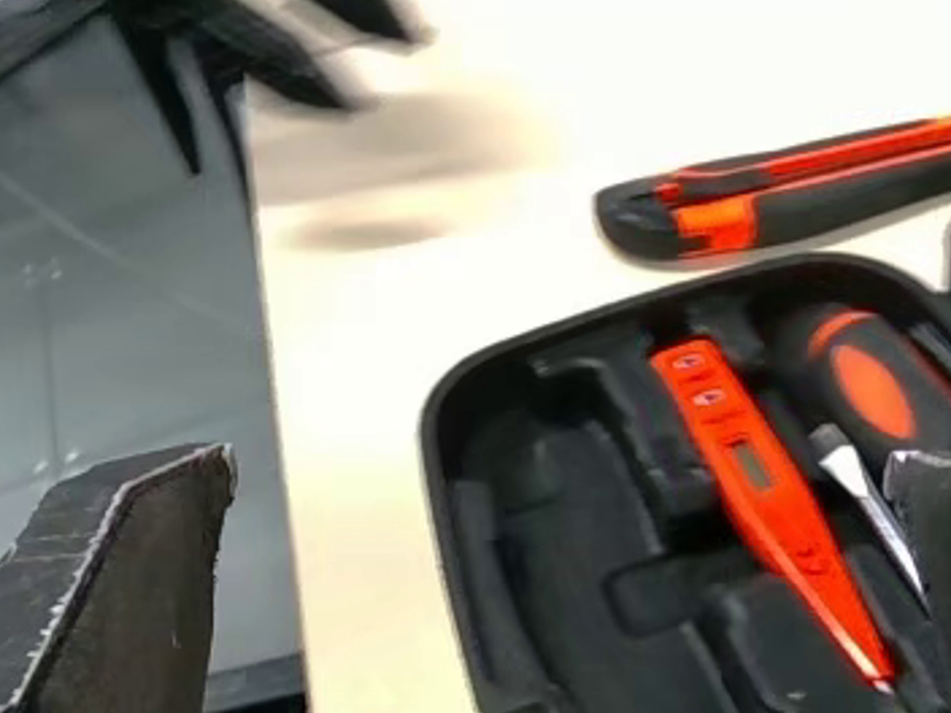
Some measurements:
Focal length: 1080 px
Q1. Please work out how wide the thin orange tester screwdriver is.
A1. 0.020 metres

Q2. Guess how far the thin orange tester screwdriver is from the lens.
a: 0.065 metres
b: 0.250 metres
c: 0.033 metres
d: 0.128 metres
A2. b

